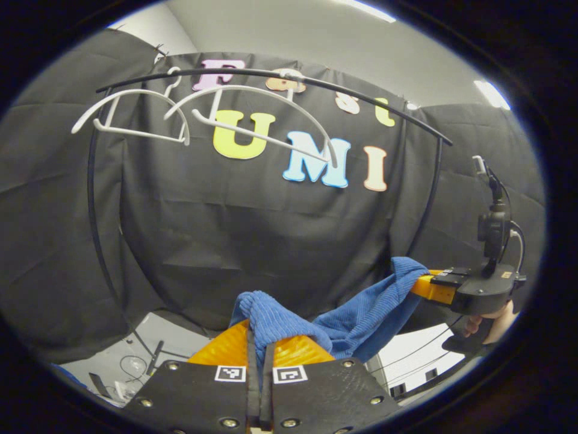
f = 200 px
Weighing the rail at (335, 88) against the point at (146, 208) for camera distance, the nearer is the rail at (335, 88).
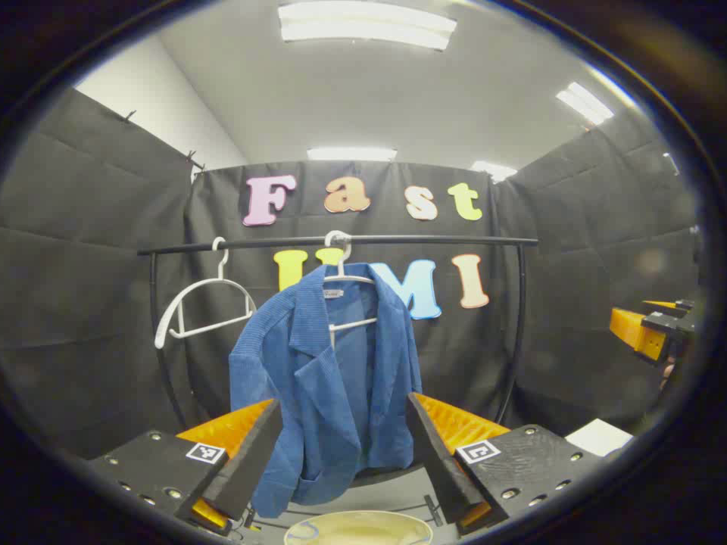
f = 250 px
Weighing the point at (357, 291) against the blue jacket at (329, 385) for camera distance, the nearer is the blue jacket at (329, 385).
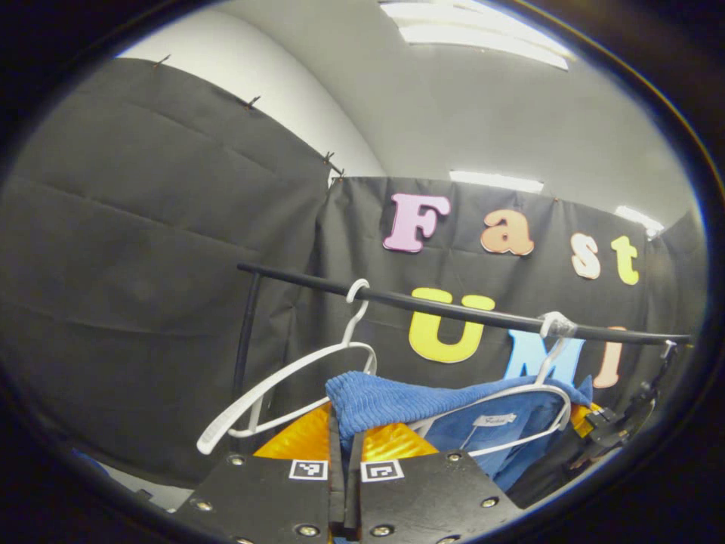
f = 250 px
Weighing the black rail at (450, 309) against the point at (397, 119) for camera distance, the nearer is the black rail at (450, 309).
